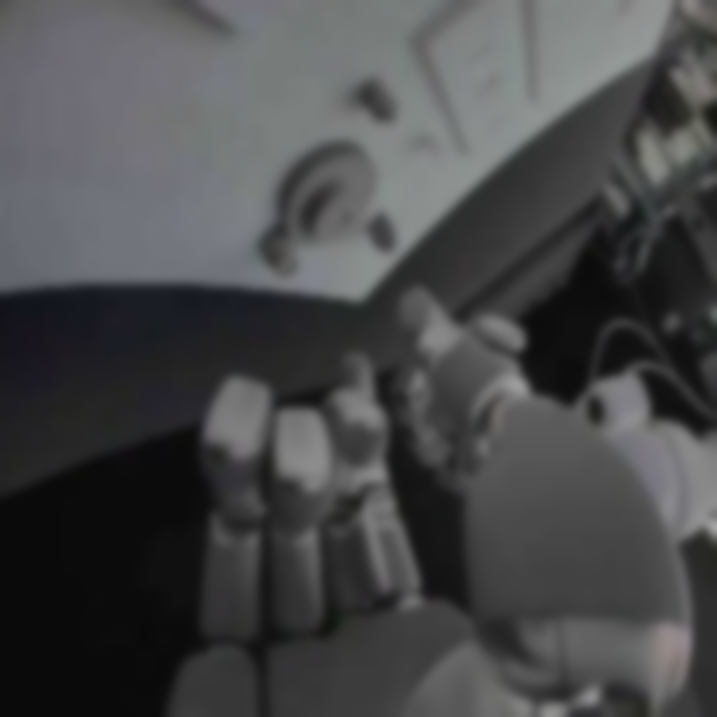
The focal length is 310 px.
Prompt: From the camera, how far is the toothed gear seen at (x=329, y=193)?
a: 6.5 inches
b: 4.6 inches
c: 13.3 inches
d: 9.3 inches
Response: a: 6.5 inches

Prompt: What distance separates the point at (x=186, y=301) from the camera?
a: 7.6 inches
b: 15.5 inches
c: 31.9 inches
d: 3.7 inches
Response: a: 7.6 inches

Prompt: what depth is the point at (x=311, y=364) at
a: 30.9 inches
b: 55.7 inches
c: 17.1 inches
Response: c: 17.1 inches

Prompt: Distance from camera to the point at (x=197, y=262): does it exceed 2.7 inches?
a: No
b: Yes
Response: b: Yes

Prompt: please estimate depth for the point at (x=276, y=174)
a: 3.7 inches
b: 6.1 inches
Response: b: 6.1 inches

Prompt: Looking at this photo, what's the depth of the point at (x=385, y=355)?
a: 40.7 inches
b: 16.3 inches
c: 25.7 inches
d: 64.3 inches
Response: c: 25.7 inches

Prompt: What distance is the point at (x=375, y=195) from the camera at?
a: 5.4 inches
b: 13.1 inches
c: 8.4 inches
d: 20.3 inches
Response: c: 8.4 inches

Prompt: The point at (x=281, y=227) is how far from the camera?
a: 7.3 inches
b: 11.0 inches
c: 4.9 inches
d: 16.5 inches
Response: a: 7.3 inches

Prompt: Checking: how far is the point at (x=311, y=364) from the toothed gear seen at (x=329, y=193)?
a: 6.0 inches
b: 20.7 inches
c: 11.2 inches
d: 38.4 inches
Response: c: 11.2 inches

